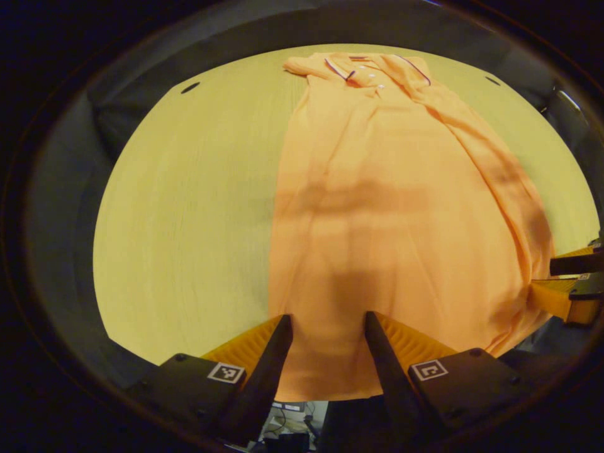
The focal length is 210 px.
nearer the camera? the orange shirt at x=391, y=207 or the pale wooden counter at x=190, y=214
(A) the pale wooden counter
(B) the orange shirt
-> B
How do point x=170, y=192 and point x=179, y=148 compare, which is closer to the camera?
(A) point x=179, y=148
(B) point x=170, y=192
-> B
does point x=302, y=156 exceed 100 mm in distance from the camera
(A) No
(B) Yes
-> B
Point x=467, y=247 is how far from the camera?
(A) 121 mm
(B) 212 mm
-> A
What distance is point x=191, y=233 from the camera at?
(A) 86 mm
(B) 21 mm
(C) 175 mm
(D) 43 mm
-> C
